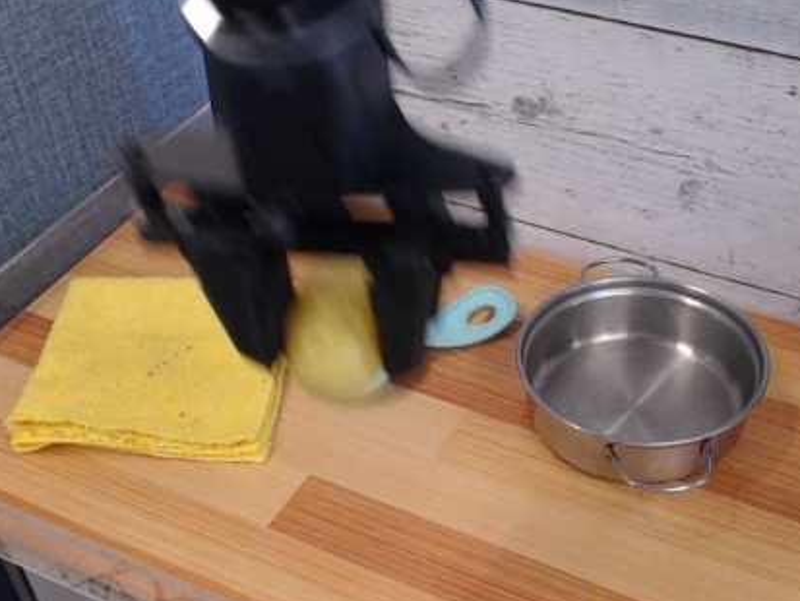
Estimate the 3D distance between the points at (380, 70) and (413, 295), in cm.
5.7
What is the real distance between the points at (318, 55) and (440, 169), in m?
0.052
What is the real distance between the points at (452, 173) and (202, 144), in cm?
6.8
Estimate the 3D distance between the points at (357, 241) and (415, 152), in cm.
2.8
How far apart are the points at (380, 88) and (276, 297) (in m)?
0.071
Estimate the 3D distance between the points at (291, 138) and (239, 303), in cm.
5.9
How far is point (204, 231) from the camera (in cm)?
30.9
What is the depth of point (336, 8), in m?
0.257
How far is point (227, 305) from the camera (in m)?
0.321
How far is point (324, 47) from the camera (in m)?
0.253
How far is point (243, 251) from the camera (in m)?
0.309
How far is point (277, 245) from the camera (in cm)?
31.4
